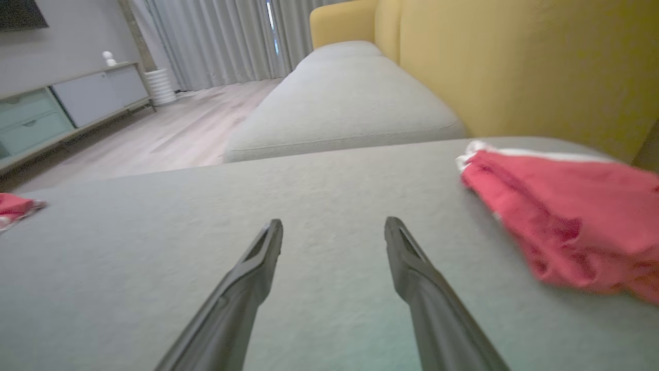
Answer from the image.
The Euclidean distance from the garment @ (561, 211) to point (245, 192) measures 0.279 metres.
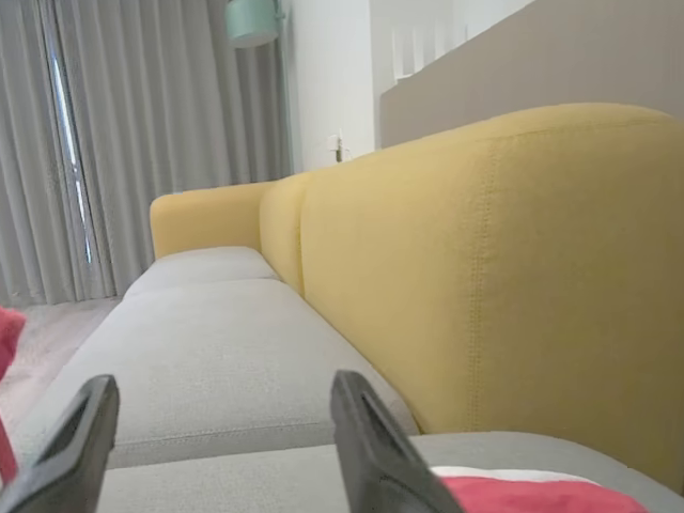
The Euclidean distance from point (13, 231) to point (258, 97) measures 1.933 metres.
